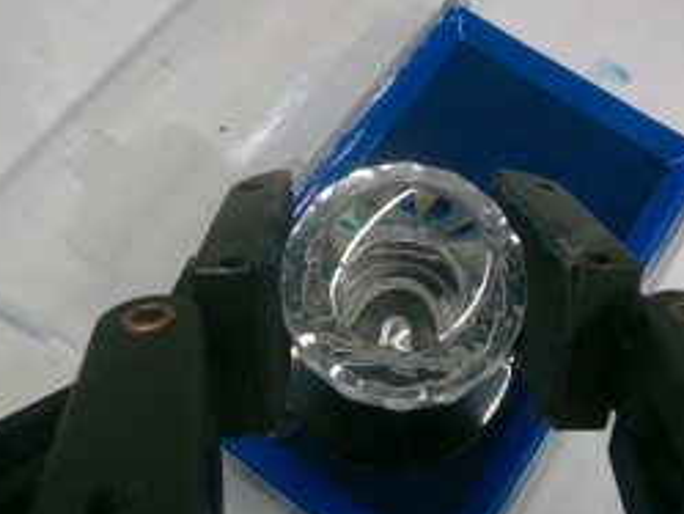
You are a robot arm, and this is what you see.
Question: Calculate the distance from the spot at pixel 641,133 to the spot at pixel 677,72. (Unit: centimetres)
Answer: 4.1 centimetres.

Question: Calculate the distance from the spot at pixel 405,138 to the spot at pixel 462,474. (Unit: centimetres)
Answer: 8.4 centimetres.

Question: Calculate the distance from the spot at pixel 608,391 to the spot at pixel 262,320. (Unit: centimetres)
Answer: 5.0 centimetres.

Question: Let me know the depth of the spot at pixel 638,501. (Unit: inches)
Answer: 2.9 inches.

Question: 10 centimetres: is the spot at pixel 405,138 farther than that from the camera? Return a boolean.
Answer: True

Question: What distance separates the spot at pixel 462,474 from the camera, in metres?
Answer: 0.130 metres.

